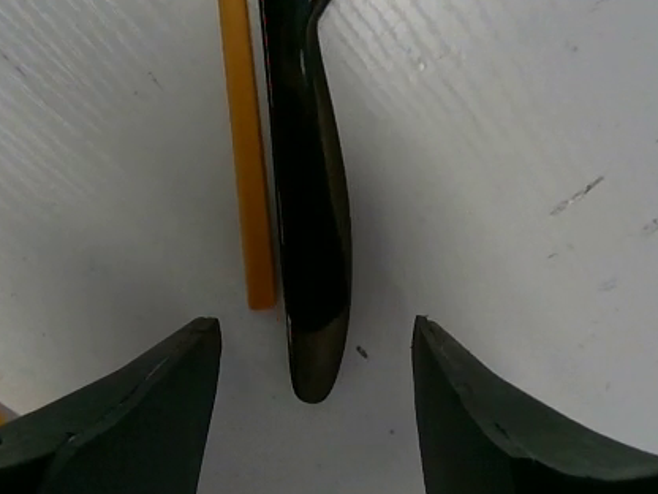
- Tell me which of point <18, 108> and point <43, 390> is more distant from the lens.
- Point <43, 390>
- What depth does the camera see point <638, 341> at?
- Around 173 millimetres
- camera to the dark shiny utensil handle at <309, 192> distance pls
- Around 146 millimetres
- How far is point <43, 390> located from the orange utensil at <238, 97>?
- Around 92 millimetres
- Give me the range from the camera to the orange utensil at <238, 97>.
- Around 139 millimetres
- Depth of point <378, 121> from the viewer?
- Around 145 millimetres
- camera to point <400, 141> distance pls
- Around 147 millimetres
